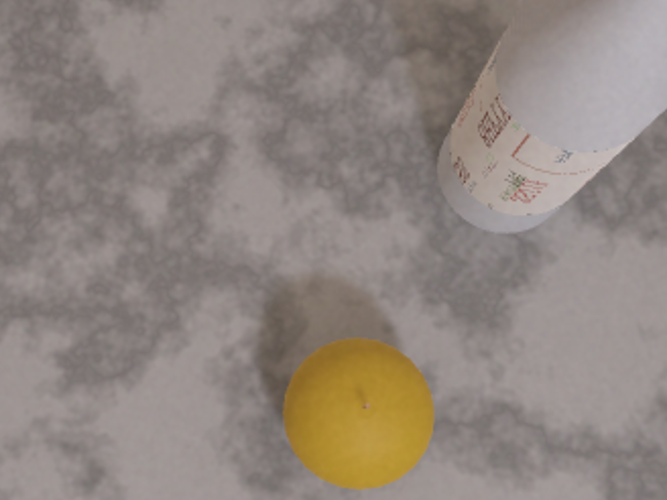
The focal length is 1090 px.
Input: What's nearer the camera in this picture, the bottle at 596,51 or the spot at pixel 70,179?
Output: The bottle at 596,51
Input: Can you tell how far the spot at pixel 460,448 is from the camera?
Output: 61.5 cm
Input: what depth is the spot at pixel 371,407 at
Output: 54.4 cm
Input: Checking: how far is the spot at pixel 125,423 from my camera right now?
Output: 60.2 cm
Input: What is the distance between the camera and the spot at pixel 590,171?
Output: 53.8 cm
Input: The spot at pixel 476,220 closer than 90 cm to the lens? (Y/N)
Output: Y
